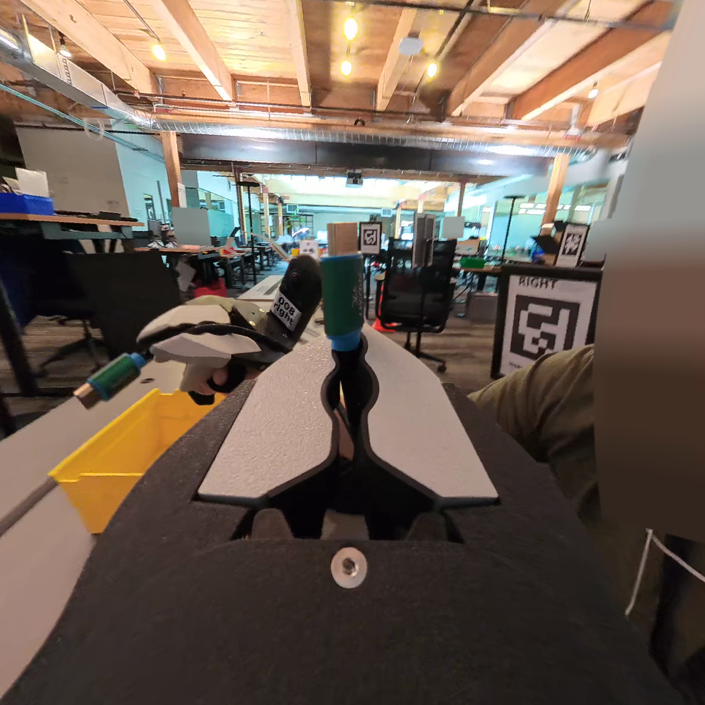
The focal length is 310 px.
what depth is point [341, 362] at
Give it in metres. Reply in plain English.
The depth of point [341, 362] is 0.12 m.

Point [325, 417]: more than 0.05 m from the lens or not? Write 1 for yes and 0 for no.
1

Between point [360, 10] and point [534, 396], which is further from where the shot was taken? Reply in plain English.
Between point [534, 396] and point [360, 10], the greater distance from the camera belongs to point [360, 10].

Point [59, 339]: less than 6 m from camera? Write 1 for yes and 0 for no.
1

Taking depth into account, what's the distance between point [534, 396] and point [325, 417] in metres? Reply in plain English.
The Euclidean distance from point [534, 396] to point [325, 417] measures 0.40 m.

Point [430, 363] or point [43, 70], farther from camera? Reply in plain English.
Of point [430, 363] and point [43, 70], the more remote from the camera is point [43, 70].

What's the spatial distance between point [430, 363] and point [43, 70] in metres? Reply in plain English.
Point [43, 70] lies at a distance from point [430, 363] of about 5.08 m.

